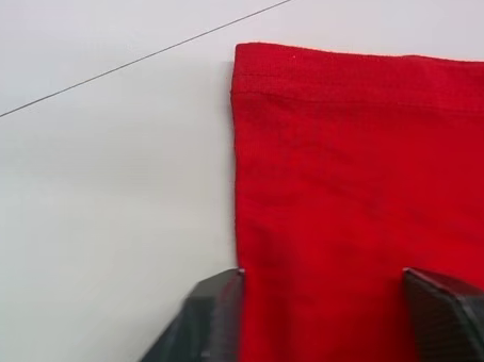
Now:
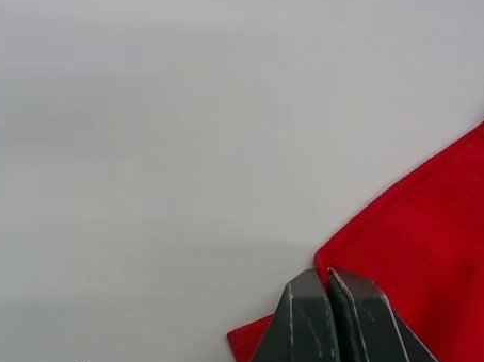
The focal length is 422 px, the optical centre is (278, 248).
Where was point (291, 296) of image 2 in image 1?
on the gripper
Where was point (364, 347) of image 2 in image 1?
on the gripper
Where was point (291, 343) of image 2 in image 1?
on the gripper
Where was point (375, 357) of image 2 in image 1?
on the gripper
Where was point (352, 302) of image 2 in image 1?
on the gripper
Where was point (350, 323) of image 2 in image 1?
on the gripper
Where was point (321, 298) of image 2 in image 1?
on the gripper
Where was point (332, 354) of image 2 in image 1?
on the gripper
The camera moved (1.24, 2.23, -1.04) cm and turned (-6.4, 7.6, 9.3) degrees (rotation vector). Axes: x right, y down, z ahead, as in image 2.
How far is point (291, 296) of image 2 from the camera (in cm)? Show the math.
Same point in image 1: it moves with the camera, so can't triangulate
Depth by eye ≈ 7.7 cm
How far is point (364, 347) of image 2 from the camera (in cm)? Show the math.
Same point in image 1: it moves with the camera, so can't triangulate
Depth by eye ≈ 6.4 cm
